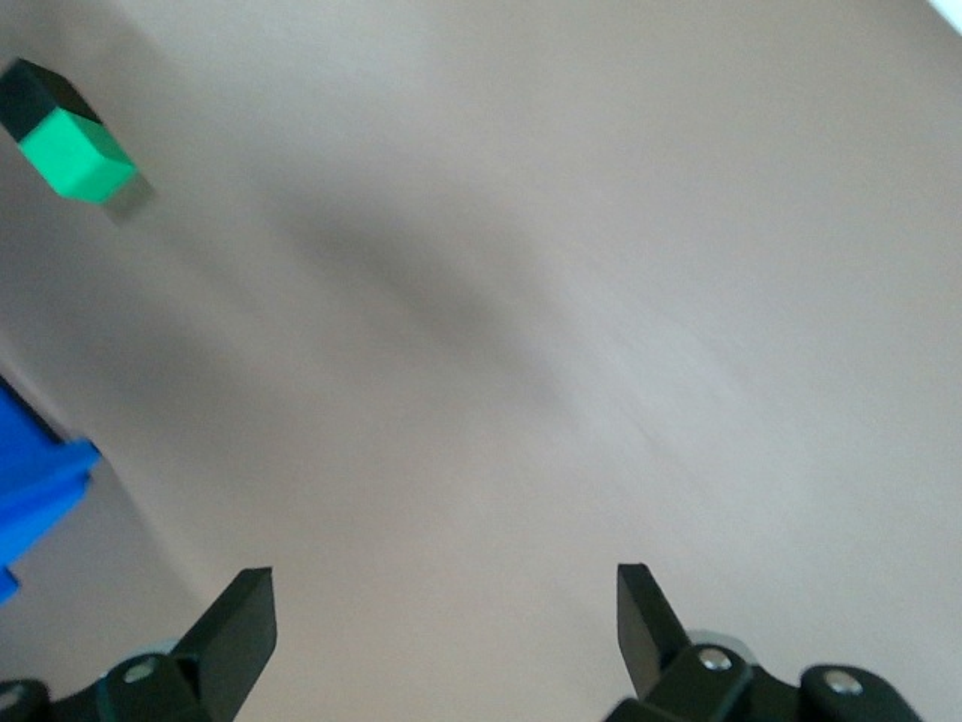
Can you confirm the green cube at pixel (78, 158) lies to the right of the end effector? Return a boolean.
false
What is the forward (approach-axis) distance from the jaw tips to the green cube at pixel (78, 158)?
18.8 centimeters
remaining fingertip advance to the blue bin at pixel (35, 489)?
17.2 centimeters
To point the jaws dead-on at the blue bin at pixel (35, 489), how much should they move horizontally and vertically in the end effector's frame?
25.0 centimeters to the left, 3.4 centimeters down
